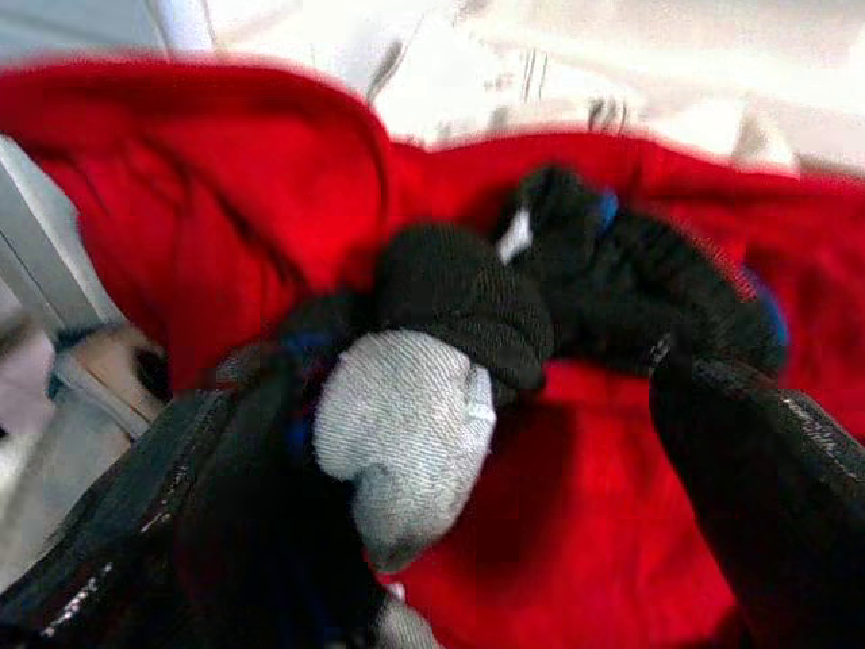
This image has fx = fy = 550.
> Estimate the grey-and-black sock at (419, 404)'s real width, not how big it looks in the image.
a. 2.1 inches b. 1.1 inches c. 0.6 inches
b
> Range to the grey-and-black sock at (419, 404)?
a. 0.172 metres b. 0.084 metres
b
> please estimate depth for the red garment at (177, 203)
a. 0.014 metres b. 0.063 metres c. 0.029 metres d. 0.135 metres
d
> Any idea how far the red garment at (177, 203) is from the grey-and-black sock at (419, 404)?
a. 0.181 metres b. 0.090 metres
b
